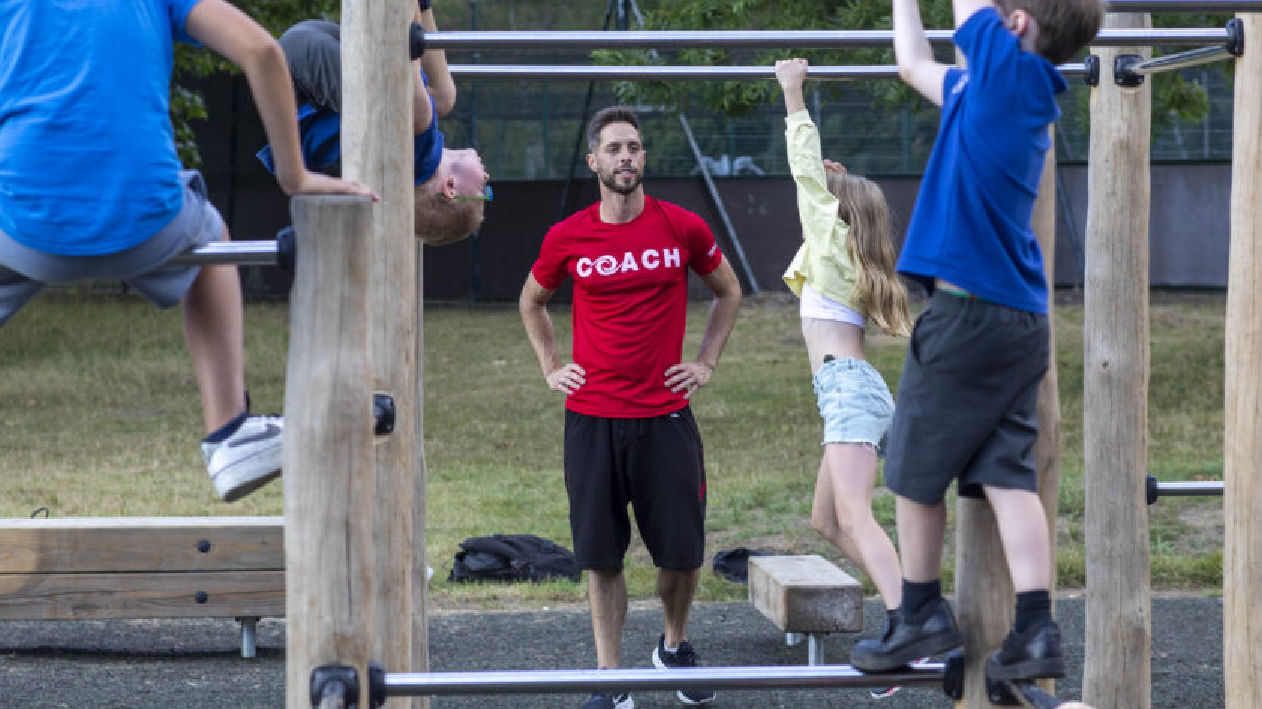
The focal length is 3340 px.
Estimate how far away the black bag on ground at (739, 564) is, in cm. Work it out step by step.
Edges: (714, 554), (769, 554)
Actual size ≈ 24.9 cm
Size in pixels = 769 - 714 = 55 px
Distance = focal length · actual size / size in pixels = 3340 · 24.9 / 55 = 1512.1 cm
